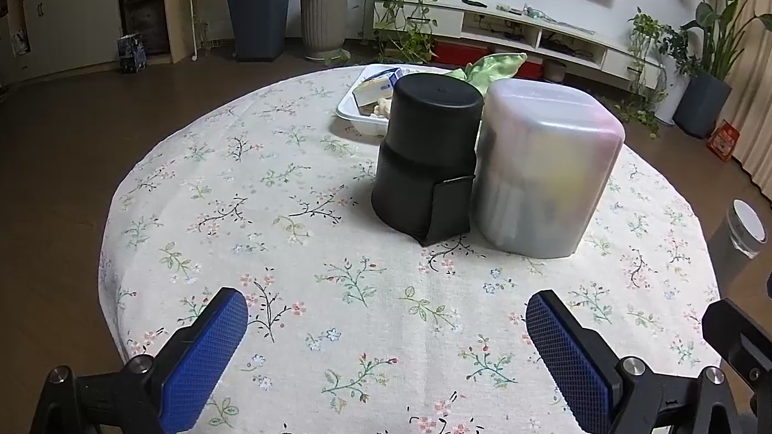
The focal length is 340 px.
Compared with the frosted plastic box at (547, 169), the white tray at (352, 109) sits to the left in the photo.
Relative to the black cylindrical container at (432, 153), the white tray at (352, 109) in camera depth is farther.
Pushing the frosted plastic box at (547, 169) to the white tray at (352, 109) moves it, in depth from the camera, farther
